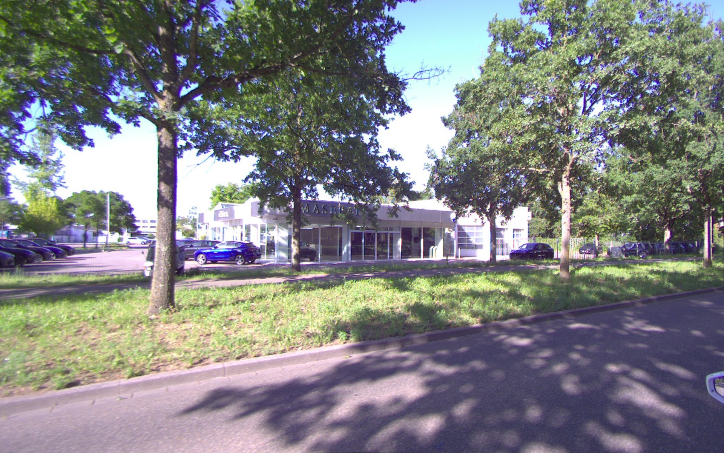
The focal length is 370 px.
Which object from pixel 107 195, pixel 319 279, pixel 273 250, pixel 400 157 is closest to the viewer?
pixel 319 279

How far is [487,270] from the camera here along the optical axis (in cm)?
1399

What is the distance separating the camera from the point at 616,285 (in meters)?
9.92

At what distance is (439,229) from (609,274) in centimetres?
2442

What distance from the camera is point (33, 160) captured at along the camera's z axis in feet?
39.1

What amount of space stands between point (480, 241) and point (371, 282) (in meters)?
34.5

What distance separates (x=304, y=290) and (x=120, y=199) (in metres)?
63.5

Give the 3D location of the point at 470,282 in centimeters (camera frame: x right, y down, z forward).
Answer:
(293, 141, 1032)

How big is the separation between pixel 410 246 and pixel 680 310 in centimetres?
3268

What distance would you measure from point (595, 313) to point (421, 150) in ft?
48.3

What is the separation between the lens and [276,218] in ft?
91.3

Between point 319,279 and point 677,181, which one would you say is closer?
point 319,279

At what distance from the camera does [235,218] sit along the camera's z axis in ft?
117

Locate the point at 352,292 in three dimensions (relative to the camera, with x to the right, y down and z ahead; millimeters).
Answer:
(-275, 1405, 8621)

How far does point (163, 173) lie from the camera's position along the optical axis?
6.46 meters

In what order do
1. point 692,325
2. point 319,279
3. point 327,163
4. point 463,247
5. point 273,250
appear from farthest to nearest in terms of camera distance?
1. point 463,247
2. point 273,250
3. point 327,163
4. point 319,279
5. point 692,325

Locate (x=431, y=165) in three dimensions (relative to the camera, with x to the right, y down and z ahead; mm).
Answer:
(3863, -3585, 21635)

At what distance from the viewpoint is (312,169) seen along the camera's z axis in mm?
17343

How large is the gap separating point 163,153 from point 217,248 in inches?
861

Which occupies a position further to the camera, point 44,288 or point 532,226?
point 532,226

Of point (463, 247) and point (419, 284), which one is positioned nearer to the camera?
point (419, 284)

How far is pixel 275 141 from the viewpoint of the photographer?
14.5m

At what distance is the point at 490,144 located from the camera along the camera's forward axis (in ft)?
39.6
